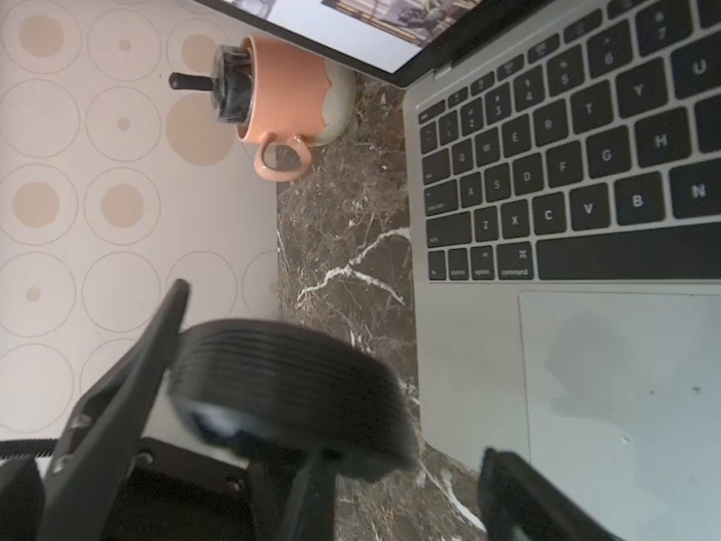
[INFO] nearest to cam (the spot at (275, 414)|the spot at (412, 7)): The spot at (275, 414)
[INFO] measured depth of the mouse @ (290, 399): 4 in
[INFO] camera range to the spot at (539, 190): 9 in
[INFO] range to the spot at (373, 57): 11 in
